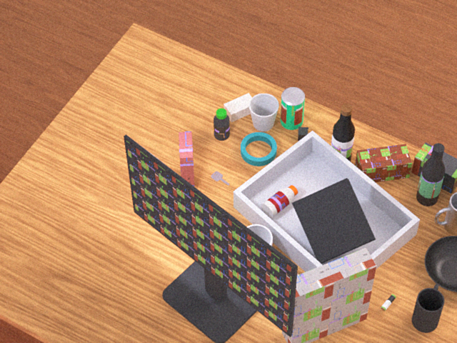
How far does the box at column 186, row 156 lie from the point of view of this shot?
Answer:
About 3.1 m.
Give me the range from the camera to the bottle at column 221, row 125.
Answer:
About 3.3 m.
Depth estimate for point column 331, row 314, please.
Answer:
About 2.9 m.
Identify whichever of point column 6, row 92 and point column 170, row 287 lies farther from the camera.
Answer:
Point column 6, row 92.
From where this photo was taken, how far away is the can at column 292, row 108?
Answer:
About 3.3 m.
Can you measure point column 148, row 63 to the box at column 186, row 156?
Answer:
About 0.5 m.
